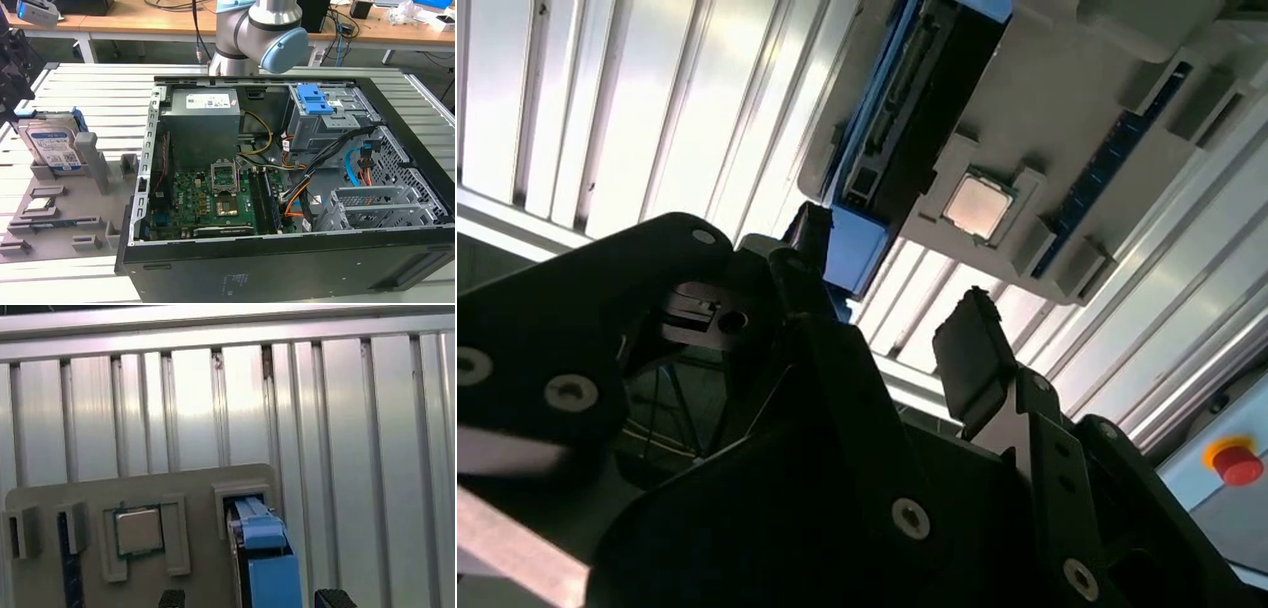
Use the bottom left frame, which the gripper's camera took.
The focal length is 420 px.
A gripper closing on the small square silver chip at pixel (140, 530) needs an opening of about 3 centimeters.
